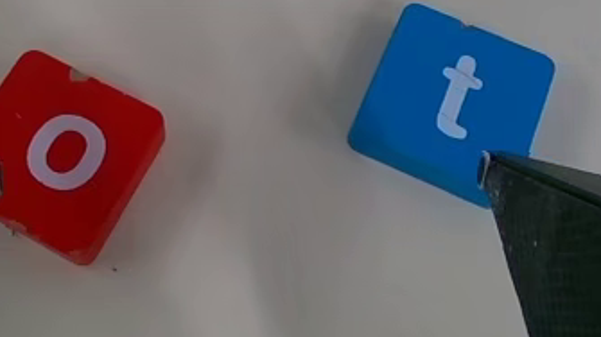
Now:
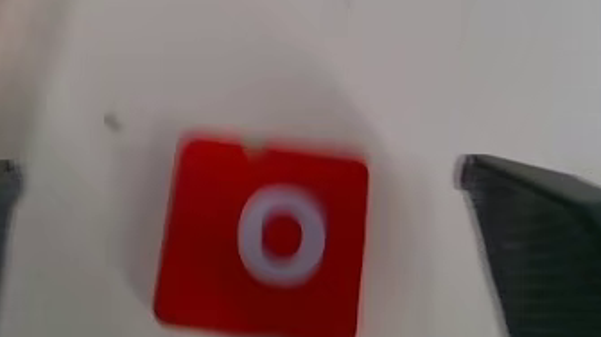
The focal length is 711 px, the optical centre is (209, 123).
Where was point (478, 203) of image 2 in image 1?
on the gripper
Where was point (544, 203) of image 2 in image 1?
on the gripper
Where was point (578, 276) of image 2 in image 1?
on the gripper
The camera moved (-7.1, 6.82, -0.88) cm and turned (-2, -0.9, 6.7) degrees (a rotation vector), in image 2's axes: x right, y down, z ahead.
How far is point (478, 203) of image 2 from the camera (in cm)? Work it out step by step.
Match in image 1: it moves with the camera, so can't triangulate
Depth ≈ 10.4 cm
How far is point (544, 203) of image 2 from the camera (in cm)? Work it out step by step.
Match in image 1: it moves with the camera, so can't triangulate
Depth ≈ 8.2 cm
